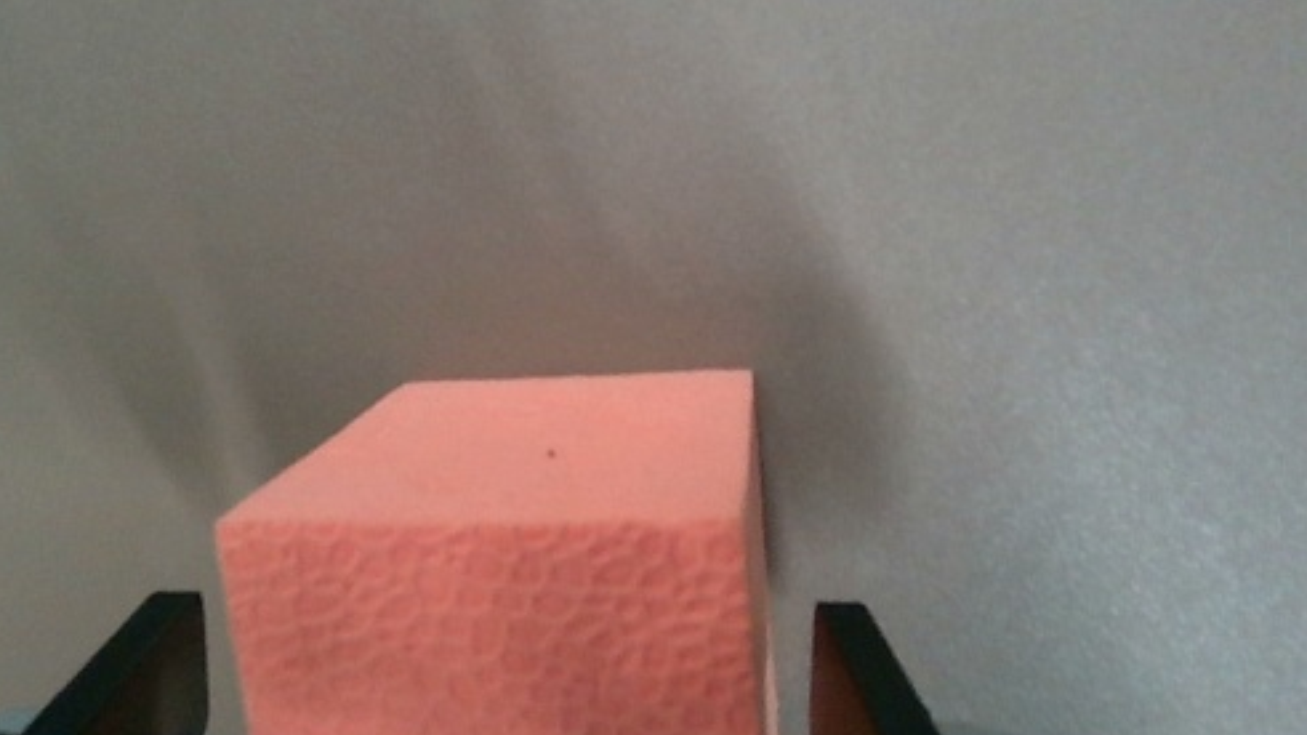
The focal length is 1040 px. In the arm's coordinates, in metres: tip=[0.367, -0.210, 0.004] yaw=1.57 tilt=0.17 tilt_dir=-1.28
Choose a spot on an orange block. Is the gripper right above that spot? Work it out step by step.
Orange block: at (499, 600)
Going straight down, the gripper lands at: (510, 654)
Gap right in the image ~ 0.011 m
Gap up in the image ~ 0.033 m
Image right, in the arm's axes = (cos(yaw), sin(yaw)) = (cos(1.57), sin(1.57)) = (0.001, 1.000)
Image up, in the arm's axes = (-sin(yaw), cos(yaw)) = (-1.000, 0.001)
Move = gap right * image right + gap up * image up = 0.011 * (0.001, 1.000) + 0.033 * (-1.000, 0.001) = (-0.033, 0.011) m
New position = tip + move = (0.367, -0.210) + (-0.033, 0.011) = (0.334, -0.199) m
Distance to move = sqrt((-0.033)**2 + 0.011**2) = 0.035 m
Lined up (within 0.02 m)? 0.035 >= 0.02, so no
